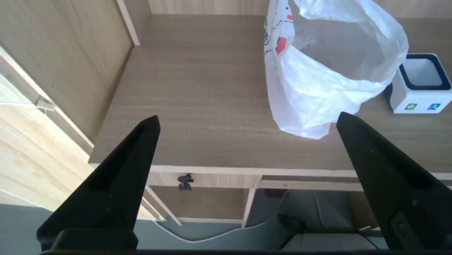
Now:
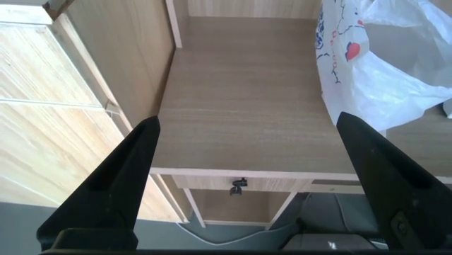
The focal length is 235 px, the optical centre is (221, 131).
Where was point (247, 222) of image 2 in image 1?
[222, 219]
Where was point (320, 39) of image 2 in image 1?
[266, 35]
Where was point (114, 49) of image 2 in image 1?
[42, 46]
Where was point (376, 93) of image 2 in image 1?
[303, 87]
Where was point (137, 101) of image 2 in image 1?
[80, 98]
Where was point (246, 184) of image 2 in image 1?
[192, 180]
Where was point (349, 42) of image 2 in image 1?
[279, 37]
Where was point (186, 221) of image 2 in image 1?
[162, 219]
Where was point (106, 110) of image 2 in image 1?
[37, 106]
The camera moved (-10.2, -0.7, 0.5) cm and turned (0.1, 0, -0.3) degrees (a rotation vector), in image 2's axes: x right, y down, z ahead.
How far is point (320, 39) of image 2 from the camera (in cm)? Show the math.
Match in image 1: (266, 35)
Lens distortion: small
Without the rotation = (266, 35) rotated by (-0.1, 0, 0.3) degrees = (266, 36)
Shift in x = 266 − 320 = -54 px
Pixels from centre = 266 − 221 = 45 px
Depth = (focal length × move right − pixels from centre × move ahead) / shift = (235 × (-10.2) − 45 × 0.5) / (-54) = (-2397 − 22.5) / (-54) = -2419.5 / (-54) = 44.8 cm
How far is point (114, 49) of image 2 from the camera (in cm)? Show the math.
Match in image 1: (42, 46)
Lens distortion: small
Without the rotation = (42, 46) rotated by (-0.1, 0, 0.3) degrees = (43, 46)
Shift in x = 43 − 114 = -71 px
Pixels from centre = 43 − 221 = -178 px
Depth = (focal length × move right − pixels from centre × move ahead) / shift = (235 × (-10.2) − (-178) × 0.5) / (-71) = (-2397 − (-89)) / (-71) = -2308 / (-71) = 32.5 cm
